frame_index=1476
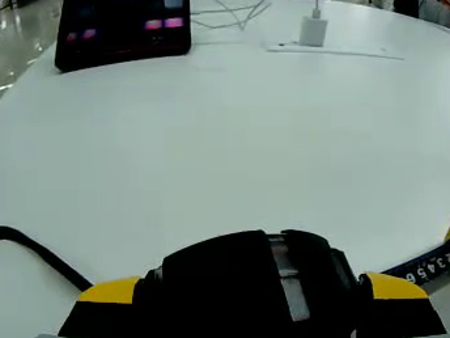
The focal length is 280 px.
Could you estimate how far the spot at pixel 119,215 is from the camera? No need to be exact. 196 mm.
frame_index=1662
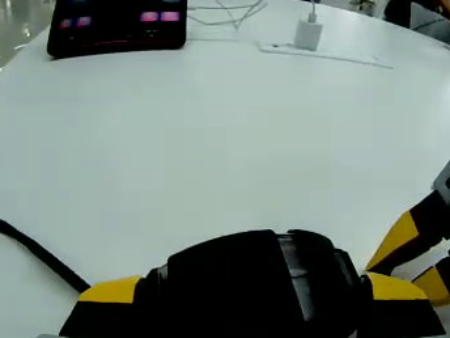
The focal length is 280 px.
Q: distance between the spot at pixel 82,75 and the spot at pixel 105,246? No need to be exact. 265 mm.
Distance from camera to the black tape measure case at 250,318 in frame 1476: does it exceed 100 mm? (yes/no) No.
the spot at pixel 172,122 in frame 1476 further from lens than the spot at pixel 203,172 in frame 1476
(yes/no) Yes.
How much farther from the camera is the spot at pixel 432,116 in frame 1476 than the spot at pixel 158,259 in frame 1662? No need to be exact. 135 mm.
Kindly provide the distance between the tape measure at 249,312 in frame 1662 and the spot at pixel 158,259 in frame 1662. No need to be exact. 107 mm.
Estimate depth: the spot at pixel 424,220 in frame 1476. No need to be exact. 184 mm.
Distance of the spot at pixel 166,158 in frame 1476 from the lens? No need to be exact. 241 mm.
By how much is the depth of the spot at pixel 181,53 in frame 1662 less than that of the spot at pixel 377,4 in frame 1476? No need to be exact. 3629 mm.
